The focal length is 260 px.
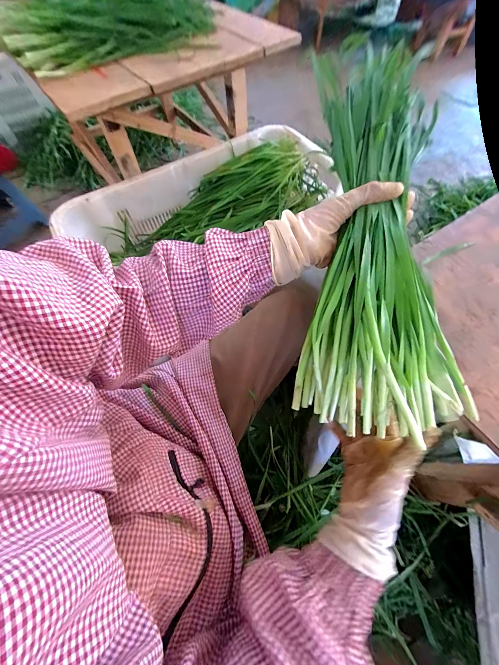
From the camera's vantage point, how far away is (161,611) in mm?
234

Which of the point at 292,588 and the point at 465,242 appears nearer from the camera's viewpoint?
the point at 292,588

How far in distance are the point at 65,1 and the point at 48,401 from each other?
95.7 centimetres

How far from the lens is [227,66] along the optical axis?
24.01 inches

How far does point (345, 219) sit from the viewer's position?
274 millimetres

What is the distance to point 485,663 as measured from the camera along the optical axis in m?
0.340

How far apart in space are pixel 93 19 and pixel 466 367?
1.072 metres

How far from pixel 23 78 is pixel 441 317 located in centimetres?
196.9

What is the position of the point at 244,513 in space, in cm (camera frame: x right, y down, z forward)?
(-0.6, 23.9, 33.8)

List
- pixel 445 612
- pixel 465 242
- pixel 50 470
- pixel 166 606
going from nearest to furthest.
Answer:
pixel 50 470, pixel 166 606, pixel 465 242, pixel 445 612

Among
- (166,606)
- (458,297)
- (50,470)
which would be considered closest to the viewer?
(50,470)

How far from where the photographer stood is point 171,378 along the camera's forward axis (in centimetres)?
38.7

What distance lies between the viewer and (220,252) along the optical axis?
26.1 cm

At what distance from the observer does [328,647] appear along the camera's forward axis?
195mm

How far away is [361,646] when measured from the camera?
0.664 ft

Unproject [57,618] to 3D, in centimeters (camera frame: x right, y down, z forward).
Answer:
(-9.1, 13.6, 12.2)

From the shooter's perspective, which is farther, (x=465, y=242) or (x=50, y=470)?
(x=465, y=242)

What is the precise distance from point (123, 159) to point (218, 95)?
1462 mm

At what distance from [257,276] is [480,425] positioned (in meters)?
0.290

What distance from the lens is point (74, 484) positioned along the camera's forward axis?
0.574 ft

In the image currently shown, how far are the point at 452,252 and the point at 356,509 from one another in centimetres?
37.2

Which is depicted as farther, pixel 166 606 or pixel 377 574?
pixel 166 606

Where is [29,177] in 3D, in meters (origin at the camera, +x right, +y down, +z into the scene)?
(-1.157, -0.812, 1.342)
